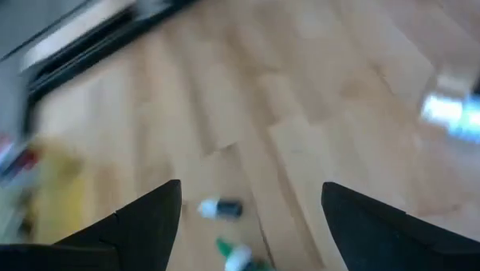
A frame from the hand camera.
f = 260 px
Figure out the three-component gripper-frame offset to the white cap at pixel (209, 208). Use centimeters. Return JSON. Use signs: + is left and down and forward.

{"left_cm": 3.2, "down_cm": 10.2, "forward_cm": 14.2}

